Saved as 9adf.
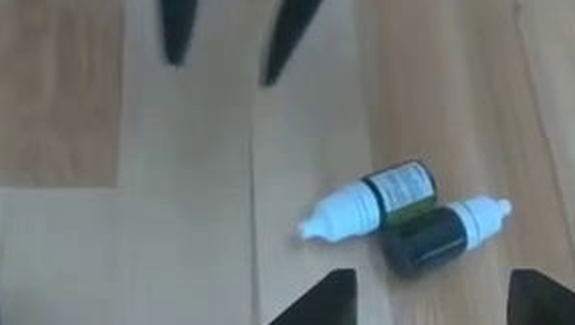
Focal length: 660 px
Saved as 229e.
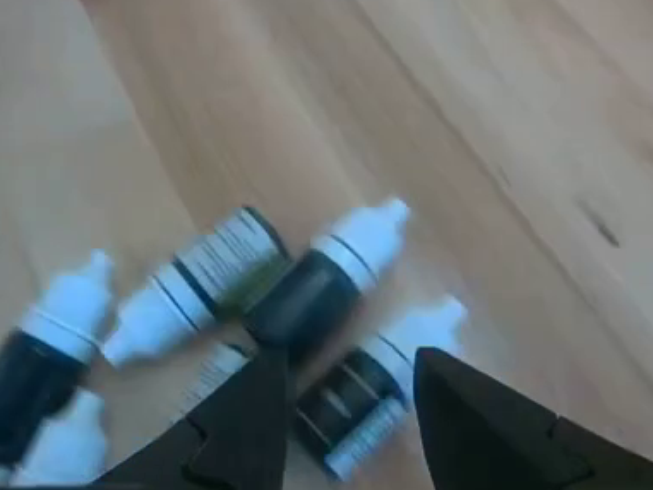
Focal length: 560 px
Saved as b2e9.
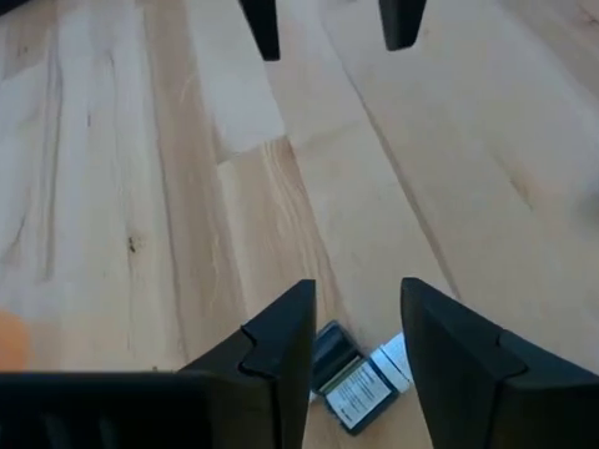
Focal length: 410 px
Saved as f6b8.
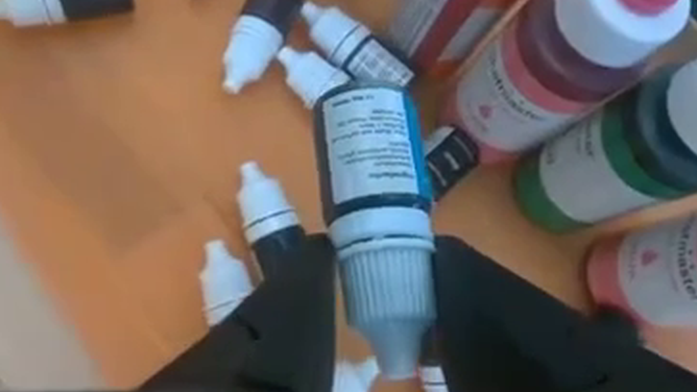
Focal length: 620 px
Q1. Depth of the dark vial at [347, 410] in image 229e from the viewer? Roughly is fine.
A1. 114 millimeters.

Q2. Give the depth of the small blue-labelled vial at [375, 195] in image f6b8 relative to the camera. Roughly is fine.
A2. 100 millimeters.

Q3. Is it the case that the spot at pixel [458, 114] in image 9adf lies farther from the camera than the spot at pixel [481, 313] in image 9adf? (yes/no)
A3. Yes.

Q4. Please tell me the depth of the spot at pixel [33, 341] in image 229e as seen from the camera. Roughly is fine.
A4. 120 millimeters.

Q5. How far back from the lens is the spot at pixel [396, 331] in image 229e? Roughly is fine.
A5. 124 millimeters.

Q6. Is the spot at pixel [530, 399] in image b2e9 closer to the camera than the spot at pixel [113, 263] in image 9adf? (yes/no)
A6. Yes.

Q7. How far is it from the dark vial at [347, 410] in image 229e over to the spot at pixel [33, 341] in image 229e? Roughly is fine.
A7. 71 millimeters.

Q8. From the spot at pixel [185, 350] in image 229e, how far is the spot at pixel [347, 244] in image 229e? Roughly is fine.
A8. 47 millimeters.

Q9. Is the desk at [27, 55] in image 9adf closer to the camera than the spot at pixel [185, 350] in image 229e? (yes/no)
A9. No.

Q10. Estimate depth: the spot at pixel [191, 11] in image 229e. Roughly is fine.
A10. 181 millimeters.

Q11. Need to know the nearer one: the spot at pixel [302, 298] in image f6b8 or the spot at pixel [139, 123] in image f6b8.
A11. The spot at pixel [302, 298] in image f6b8.

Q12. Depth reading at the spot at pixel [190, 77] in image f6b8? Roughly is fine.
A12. 217 millimeters.

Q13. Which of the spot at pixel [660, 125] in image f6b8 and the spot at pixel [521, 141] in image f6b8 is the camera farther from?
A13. The spot at pixel [521, 141] in image f6b8.

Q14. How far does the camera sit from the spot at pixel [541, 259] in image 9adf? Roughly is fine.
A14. 235 millimeters.

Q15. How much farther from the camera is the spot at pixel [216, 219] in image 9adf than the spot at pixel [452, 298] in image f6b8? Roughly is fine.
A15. 128 millimeters.

